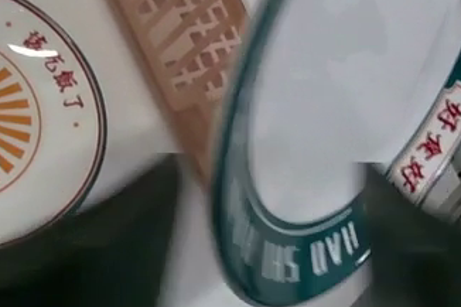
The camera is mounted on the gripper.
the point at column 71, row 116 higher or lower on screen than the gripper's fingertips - Higher
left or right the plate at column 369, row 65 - Right
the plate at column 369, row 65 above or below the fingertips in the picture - Above
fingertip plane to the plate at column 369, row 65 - 7.6 cm
